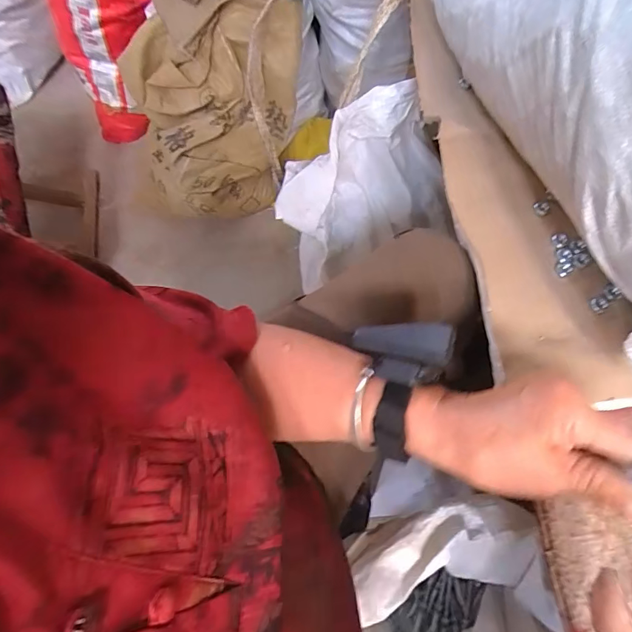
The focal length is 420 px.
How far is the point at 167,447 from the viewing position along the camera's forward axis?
0.233 metres

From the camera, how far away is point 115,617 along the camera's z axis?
0.204m

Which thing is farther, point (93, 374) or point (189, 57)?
point (189, 57)

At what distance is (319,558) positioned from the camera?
334 millimetres

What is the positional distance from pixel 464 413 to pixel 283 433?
0.147m

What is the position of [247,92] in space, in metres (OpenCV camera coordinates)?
(-0.127, -0.441, 0.792)

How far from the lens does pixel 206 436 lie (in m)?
0.250

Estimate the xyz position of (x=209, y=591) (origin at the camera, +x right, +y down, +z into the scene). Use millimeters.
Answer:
(-47, 130, 231)

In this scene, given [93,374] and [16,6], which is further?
[16,6]

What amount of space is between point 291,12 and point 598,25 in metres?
0.588

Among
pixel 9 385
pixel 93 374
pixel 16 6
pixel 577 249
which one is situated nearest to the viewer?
pixel 9 385

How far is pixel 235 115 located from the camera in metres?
0.832

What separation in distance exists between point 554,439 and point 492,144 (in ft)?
0.920

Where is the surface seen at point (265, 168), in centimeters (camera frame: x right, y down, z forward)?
(-9.7, -31.5, 86.3)

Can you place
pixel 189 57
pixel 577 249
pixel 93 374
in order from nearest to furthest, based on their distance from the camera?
pixel 93 374 < pixel 577 249 < pixel 189 57

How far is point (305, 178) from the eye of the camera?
2.111 ft

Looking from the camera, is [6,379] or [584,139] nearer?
[6,379]

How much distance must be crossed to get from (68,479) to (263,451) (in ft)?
0.323

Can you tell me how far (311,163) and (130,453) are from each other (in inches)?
21.15

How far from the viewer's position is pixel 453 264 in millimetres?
366

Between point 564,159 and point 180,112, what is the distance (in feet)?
2.518

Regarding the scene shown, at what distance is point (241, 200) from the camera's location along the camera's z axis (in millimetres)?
920

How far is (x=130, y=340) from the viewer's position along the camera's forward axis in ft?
0.747
